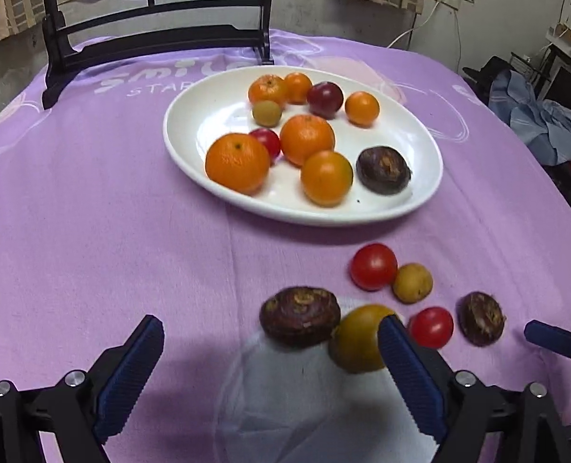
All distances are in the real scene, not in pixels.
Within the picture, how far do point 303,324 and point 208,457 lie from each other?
0.088 metres

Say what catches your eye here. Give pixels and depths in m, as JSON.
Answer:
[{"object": "white plate", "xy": [188, 128], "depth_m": 0.244}, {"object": "purple-clothed counter", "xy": [62, 224], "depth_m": 0.182}, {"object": "yellow-orange fruit", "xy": [361, 336], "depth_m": 0.136}]

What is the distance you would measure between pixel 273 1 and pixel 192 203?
3.213 feet

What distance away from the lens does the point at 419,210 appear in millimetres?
238

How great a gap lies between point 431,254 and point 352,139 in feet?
0.461

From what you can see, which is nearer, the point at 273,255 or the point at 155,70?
the point at 273,255

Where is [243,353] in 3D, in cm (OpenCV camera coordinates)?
(-2.3, 6.8, 15.1)

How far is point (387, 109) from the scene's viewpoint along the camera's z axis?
30.3 centimetres

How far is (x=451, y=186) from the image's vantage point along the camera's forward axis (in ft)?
0.871

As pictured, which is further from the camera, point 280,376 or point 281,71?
point 281,71

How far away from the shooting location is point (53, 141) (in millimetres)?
240

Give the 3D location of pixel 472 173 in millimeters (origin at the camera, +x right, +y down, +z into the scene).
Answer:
(218, -68, 283)

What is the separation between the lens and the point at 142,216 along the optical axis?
7.75 inches

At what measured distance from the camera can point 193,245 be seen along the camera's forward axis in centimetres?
18.8

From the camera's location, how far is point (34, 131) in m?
0.250

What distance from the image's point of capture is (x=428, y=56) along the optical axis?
3.203 ft

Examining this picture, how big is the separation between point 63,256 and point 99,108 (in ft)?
0.715

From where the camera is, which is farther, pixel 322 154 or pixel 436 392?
pixel 322 154
